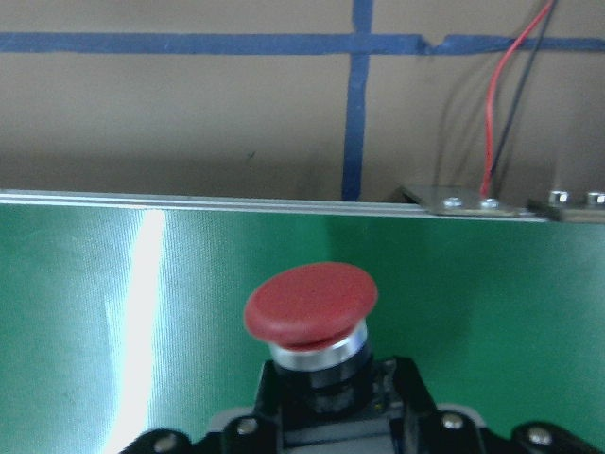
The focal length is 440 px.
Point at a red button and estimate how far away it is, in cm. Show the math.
Pixel: (307, 307)
Edges: (244, 320), (376, 294)
Apparent size = √((376 − 244)² + (320 − 294)²) = 135 px
Real size ≈ 4.2 cm
Distance = focal length × real size ÷ apparent size = 440 × 4.2 ÷ 135 = 13.7 cm
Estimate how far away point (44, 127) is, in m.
0.24
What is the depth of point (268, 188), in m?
0.24
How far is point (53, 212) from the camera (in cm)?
18.1
